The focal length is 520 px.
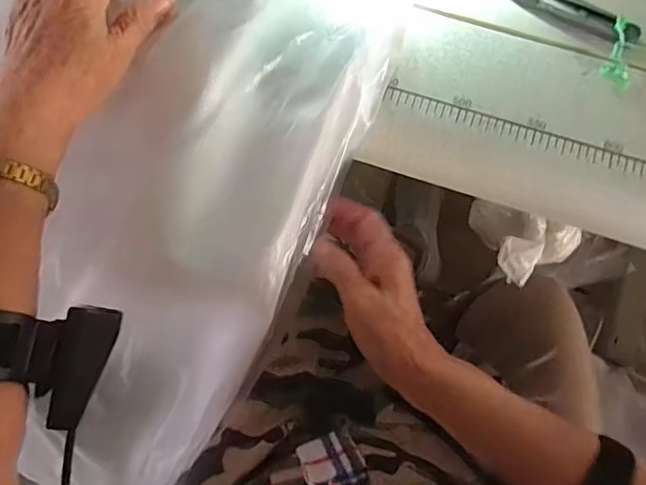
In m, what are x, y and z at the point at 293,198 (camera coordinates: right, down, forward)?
(-0.017, -0.027, 0.315)

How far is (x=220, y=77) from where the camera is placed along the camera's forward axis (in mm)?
325

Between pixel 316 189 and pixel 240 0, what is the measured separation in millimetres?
138

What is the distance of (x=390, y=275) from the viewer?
35.0 cm

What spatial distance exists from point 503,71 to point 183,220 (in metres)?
0.231

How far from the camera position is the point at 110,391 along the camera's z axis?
1.111 feet

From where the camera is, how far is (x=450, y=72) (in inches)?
13.39

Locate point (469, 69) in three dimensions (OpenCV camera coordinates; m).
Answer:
(0.098, -0.115, 0.340)

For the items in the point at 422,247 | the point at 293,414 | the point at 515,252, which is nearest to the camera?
the point at 293,414

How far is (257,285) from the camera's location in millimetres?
318

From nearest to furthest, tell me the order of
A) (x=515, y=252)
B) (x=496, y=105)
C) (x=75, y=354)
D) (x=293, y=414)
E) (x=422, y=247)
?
(x=75, y=354) < (x=496, y=105) < (x=293, y=414) < (x=515, y=252) < (x=422, y=247)

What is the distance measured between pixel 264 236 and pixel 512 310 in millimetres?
334

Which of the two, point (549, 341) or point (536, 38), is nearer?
point (536, 38)

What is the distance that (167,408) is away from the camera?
1.115 feet

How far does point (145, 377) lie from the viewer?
0.340 m

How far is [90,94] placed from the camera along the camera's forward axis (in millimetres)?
319

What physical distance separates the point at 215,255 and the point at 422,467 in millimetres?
217

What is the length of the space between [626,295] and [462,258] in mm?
269

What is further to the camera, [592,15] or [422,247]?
[422,247]

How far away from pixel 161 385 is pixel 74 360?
60 millimetres

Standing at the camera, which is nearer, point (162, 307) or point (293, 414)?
point (162, 307)

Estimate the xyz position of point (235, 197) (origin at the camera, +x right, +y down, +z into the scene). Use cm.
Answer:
(-5.4, -2.8, 32.1)

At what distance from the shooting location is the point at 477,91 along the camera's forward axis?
33.6cm
